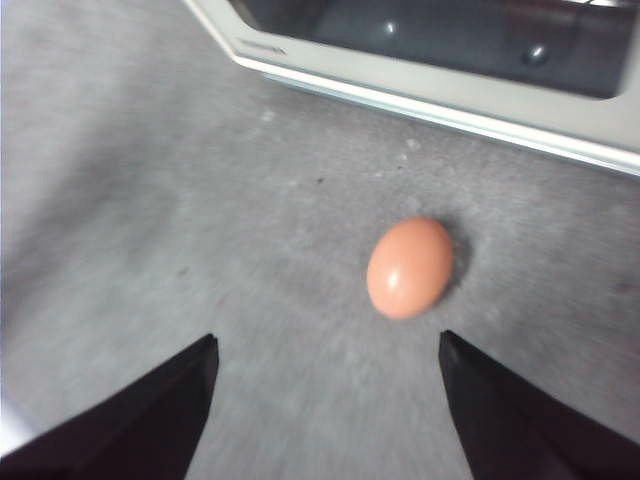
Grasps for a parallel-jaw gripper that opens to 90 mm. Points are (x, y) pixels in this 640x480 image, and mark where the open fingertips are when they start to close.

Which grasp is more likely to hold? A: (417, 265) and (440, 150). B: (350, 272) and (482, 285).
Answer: B

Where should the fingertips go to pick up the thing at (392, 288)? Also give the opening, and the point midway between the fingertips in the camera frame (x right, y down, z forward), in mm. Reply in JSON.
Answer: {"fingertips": [[357, 308], [470, 235]], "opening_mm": 79, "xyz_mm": [50, 20, 265]}

